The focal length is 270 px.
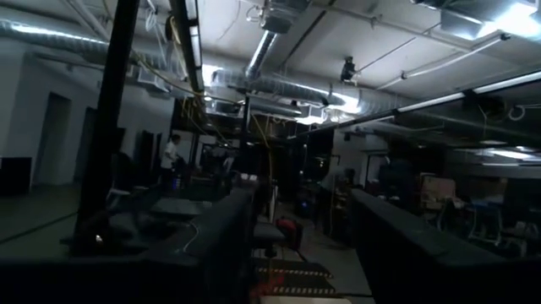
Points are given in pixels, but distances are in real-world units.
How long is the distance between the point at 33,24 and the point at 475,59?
5809 mm

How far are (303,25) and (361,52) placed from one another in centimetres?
95.5

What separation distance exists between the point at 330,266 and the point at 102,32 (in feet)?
14.25

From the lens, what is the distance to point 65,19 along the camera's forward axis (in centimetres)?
376.1

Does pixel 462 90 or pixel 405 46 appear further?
pixel 405 46

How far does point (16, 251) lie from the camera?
106.78 inches

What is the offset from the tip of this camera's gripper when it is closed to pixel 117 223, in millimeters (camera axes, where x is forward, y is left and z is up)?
(981, 630, -261)

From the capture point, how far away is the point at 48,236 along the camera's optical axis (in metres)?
3.16

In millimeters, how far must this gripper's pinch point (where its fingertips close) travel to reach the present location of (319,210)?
5343

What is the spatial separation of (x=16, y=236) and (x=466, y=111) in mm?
6644

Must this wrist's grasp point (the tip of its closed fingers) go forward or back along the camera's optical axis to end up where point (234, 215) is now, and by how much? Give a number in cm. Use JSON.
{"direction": "back", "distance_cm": 2.3}

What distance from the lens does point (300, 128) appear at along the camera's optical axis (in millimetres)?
5547

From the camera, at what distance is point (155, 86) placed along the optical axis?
4.84 m

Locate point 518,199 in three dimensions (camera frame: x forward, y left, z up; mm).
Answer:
(2617, -2364, -445)

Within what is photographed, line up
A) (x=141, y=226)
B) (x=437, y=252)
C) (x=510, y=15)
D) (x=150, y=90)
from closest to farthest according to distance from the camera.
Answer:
(x=437, y=252) < (x=141, y=226) < (x=510, y=15) < (x=150, y=90)

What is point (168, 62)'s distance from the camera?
157.82 inches

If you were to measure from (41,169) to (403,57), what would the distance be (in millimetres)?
6306

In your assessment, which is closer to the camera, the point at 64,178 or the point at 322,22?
the point at 322,22

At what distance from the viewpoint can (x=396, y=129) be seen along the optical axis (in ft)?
18.03

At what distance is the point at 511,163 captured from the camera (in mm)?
4803

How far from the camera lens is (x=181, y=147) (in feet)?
15.94

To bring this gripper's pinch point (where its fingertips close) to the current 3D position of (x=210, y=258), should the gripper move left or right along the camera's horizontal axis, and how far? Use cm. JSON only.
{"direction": "left", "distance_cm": 2.5}

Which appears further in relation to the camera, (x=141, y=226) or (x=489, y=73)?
(x=489, y=73)

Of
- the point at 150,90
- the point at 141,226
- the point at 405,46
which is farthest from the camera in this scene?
the point at 150,90

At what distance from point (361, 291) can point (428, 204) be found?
2473 mm

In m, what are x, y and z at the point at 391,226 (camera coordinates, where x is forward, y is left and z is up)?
(0.075, -0.033, -0.020)

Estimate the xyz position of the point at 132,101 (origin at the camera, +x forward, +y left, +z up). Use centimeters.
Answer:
(470.1, 241.7, 89.0)
